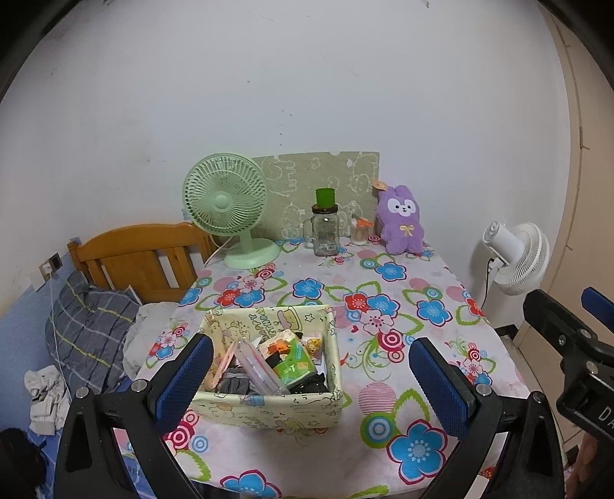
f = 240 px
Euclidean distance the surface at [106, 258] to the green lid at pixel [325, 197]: 103 centimetres
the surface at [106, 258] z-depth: 81 centimetres
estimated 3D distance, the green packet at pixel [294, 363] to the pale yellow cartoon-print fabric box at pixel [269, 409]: 7 centimetres
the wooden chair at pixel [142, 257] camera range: 80 centimetres
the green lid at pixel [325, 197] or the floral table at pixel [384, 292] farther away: The green lid
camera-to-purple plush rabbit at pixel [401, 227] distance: 63 centimetres
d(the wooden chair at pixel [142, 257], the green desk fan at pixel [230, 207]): 59 centimetres
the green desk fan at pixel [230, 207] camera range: 51 centimetres
